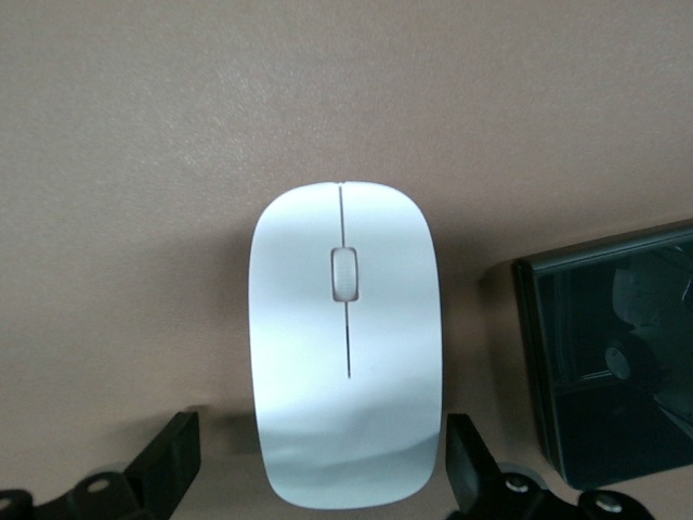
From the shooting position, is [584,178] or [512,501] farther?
[584,178]

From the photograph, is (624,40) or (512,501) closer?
(512,501)

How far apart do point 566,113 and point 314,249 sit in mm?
99

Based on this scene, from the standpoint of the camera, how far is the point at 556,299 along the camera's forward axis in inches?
5.54

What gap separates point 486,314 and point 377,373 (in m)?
0.051

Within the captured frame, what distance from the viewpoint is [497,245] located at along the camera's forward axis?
0.149m

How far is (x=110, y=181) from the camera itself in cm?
13.7

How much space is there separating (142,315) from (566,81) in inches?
6.53

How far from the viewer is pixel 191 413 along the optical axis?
0.147m

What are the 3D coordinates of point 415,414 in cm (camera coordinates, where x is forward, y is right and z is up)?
(13.3, 2.1, -4.7)

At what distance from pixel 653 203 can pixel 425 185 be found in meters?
0.084

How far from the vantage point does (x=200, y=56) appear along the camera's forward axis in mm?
132

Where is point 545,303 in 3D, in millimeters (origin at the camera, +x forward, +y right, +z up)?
(141, 66, -13)

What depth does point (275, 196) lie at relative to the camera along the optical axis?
0.142 meters

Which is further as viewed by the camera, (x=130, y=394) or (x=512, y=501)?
(x=130, y=394)

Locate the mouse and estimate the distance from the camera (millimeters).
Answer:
(344,345), 126 millimeters

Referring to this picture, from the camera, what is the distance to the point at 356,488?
139mm

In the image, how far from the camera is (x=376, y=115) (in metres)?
0.139
